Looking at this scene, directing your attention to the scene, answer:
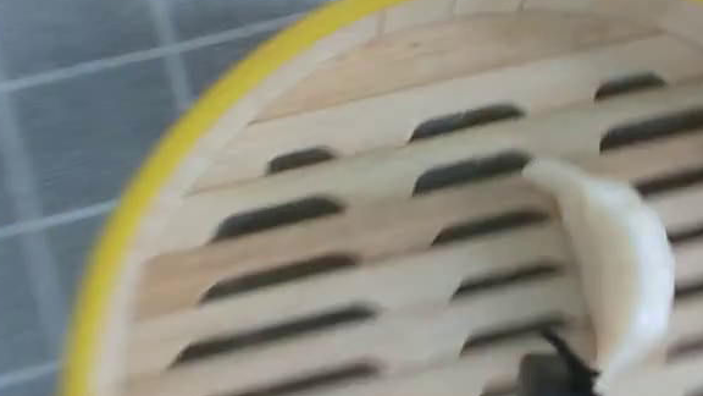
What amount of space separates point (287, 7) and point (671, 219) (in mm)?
115

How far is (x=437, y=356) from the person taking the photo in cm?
26.5

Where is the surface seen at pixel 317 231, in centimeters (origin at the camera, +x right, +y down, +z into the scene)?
(-0.8, 0.8, 26.7)

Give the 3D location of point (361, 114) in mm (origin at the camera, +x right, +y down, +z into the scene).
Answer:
(3, -20, 267)

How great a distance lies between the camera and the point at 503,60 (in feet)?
0.880

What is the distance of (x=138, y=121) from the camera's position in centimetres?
29.4

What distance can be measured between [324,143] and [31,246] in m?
0.086

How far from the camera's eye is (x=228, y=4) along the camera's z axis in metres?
0.296

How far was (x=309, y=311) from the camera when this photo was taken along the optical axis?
266 millimetres

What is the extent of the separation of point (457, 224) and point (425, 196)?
0.010 meters

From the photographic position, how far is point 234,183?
26.6cm

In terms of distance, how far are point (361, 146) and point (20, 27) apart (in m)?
0.099

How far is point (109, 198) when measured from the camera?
0.964 feet

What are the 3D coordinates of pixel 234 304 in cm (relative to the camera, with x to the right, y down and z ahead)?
(-2.8, 2.5, 26.5)

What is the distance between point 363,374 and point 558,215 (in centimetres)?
6.1

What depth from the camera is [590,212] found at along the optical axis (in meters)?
0.255

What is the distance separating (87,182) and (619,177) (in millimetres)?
138

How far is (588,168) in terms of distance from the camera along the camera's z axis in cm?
26.8
